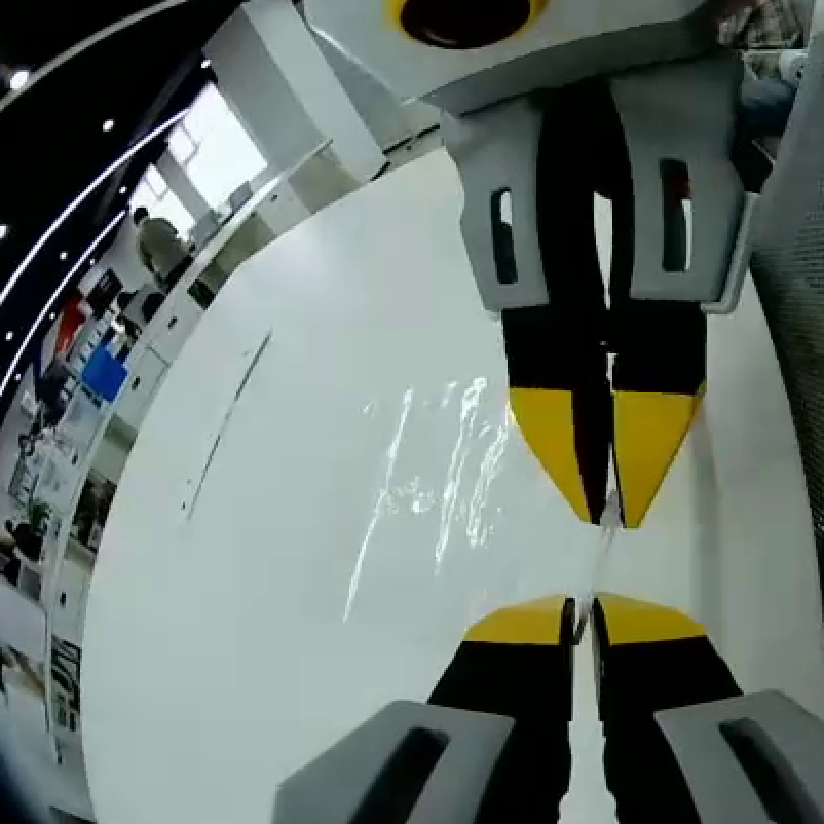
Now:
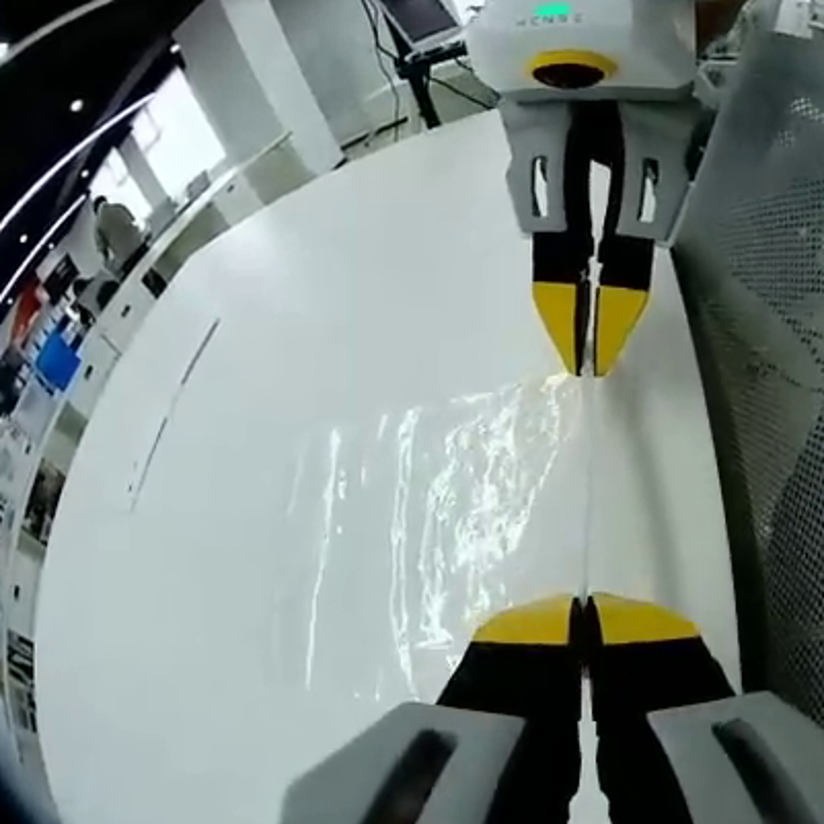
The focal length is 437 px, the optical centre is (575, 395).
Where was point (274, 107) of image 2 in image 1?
[311, 116]
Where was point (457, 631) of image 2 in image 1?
hidden
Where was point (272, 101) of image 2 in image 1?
[309, 110]
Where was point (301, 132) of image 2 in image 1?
[341, 139]
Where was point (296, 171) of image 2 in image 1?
[341, 178]
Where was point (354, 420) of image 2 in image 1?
[424, 430]
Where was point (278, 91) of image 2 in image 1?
[314, 100]
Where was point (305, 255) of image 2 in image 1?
[359, 263]
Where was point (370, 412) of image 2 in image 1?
[441, 422]
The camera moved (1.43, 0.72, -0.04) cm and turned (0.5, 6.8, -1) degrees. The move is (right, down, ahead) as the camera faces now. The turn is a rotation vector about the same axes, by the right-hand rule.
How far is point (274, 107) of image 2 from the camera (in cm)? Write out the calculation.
In image 1: (311, 116)
Lens distortion: too large to triangulate
Estimated depth ≈ 258.6 cm
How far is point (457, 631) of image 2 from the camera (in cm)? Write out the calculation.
In image 1: hidden, so can't triangulate
Estimated depth ≈ 17.6 cm
